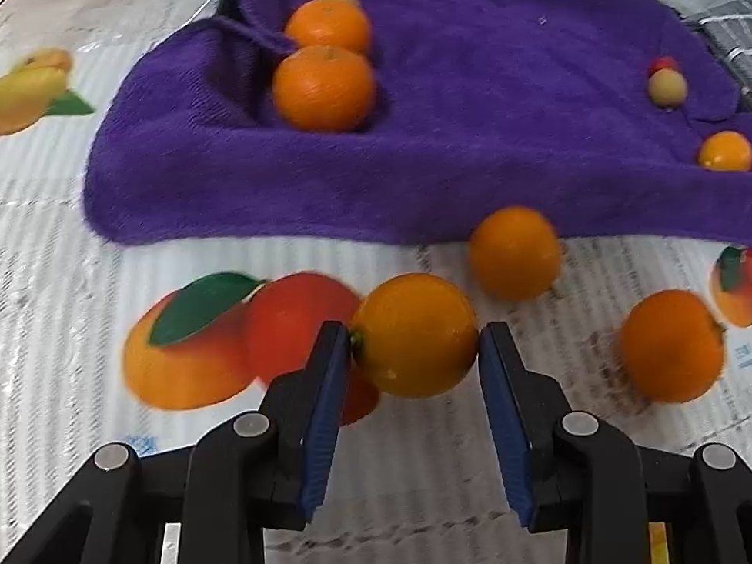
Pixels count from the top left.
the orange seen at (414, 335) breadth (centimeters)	3.0
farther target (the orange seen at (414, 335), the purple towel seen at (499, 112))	purple towel
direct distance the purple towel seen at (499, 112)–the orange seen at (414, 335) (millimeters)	145
